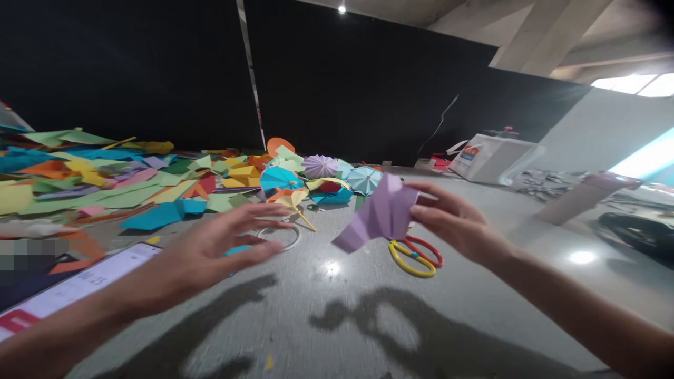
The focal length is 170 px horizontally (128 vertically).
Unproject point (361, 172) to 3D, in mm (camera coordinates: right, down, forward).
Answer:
(80, -74, 555)

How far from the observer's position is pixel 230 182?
0.525 metres

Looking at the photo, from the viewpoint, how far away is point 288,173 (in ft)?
1.579

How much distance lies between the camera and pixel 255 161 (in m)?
0.553

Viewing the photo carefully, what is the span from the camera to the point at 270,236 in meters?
0.363

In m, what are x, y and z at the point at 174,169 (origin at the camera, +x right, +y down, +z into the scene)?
(-0.532, -0.088, 0.586)

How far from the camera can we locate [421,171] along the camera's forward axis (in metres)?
0.867

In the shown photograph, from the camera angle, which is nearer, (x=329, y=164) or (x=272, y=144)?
(x=329, y=164)

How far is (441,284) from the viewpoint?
11.72 inches

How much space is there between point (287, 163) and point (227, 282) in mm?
404

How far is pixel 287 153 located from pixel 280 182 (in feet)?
0.659

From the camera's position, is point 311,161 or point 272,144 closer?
point 311,161

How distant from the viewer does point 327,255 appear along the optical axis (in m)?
0.332

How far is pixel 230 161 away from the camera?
23.21 inches

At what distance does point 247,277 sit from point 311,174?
14.73 inches

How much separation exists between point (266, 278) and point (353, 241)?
186mm

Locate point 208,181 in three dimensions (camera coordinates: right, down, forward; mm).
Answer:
(-389, -32, 539)

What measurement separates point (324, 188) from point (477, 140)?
2.573 feet

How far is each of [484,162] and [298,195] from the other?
856mm

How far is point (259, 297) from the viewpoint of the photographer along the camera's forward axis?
0.255 meters
